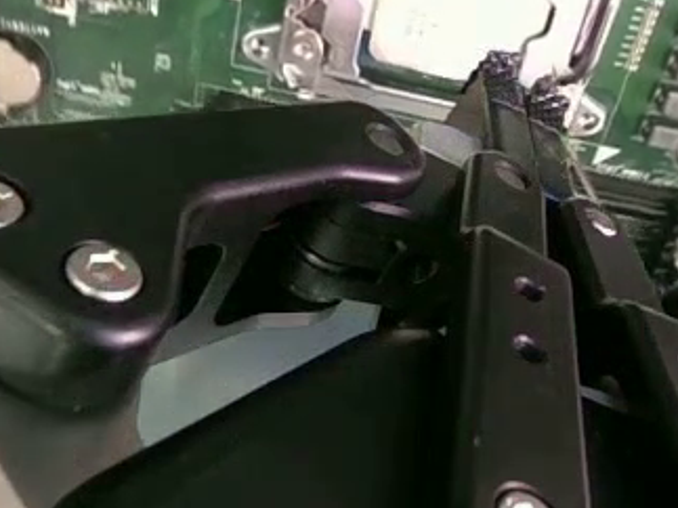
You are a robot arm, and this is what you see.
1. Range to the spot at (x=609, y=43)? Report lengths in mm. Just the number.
215
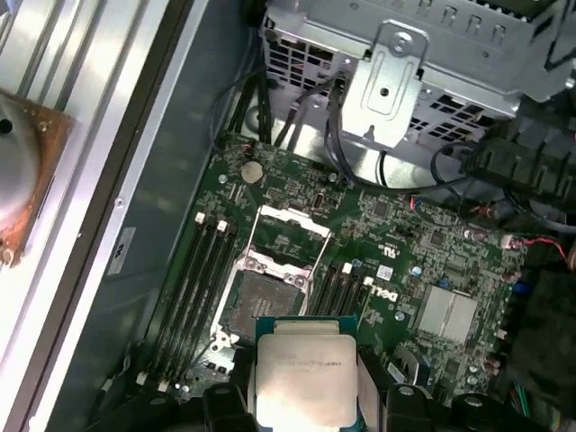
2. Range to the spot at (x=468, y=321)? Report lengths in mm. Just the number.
315
